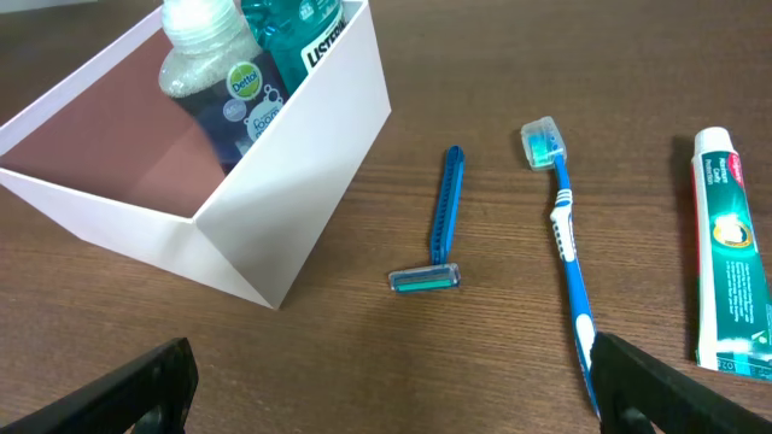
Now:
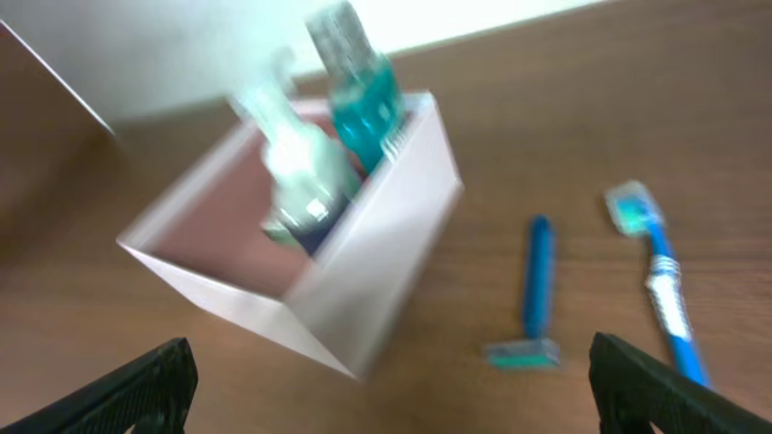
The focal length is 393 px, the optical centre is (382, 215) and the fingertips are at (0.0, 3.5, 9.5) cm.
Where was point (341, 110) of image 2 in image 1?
[255, 5]
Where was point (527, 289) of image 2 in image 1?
[438, 218]
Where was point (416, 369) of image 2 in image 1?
[327, 297]
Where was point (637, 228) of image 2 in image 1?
[544, 162]
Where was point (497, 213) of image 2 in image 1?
[417, 143]
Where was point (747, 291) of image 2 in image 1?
[631, 222]
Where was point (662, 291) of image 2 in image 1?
[561, 222]
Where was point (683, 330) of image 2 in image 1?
[573, 256]
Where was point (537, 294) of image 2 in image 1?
[446, 223]
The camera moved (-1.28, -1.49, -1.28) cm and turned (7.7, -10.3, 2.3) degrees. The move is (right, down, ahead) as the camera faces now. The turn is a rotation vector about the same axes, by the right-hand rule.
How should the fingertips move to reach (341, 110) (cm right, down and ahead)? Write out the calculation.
Same point in image 1: (255, 5)
Lens distortion: small
Without the rotation = (255, 5) rotated by (-7.7, 10.3, -2.3) degrees = (328, 79)
Shift in y = 79 - 110 = -31 px
Pixels from centre = 79 - 215 = -136 px
Depth = (focal length * move down - pixels from centre * move ahead) / shift = (393 * (-1.49) - (-136) * (-1.28)) / (-31) = (-585.57 - 174.08) / (-31) = -759.65 / (-31) = 24.5 cm
Right of the camera = (x - centre x) * depth / focal length = (341 - 382) * 24.5 / 393 = -2.6 cm
Down from the camera = (y - centre y) * depth / focal length = (110 - 215) * 24.5 / 393 = -6.5 cm
From the fingertips = (right, down, depth) - fingertips = (-2.6, -6.5, 24.5) - (0.0, 3.5, 9.5) = (-2.6, -10.0, 15.0) cm
Would the fingertips close on that exact spot? no
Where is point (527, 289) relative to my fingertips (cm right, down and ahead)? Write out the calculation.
Same point in image 1: (438, 218)
Lens distortion: small
Without the rotation = (438, 218) rotated by (-7.7, 10.3, -2.3) degrees = (515, 269)
Shift in y = 269 - 289 = -20 px
Pixels from centre = 269 - 215 = 54 px
Depth = (focal length * move down - pixels from centre * move ahead) / shift = (393 * (-1.49) - 54 * (-1.28)) / (-20) = (-585.57 - (-69.12)) / (-20) = -516.45 / (-20) = 25.8 cm
Right of the camera = (x - centre x) * depth / focal length = (527 - 382) * 25.8 / 393 = 9.5 cm
Down from the camera = (y - centre y) * depth / focal length = (289 - 215) * 25.8 / 393 = 4.9 cm
From the fingertips = (right, down, depth) - fingertips = (9.5, 4.9, 25.8) - (0.0, 3.5, 9.5) = (9.5, 1.4, 16.3) cm
Would the fingertips close on that exact spot? no
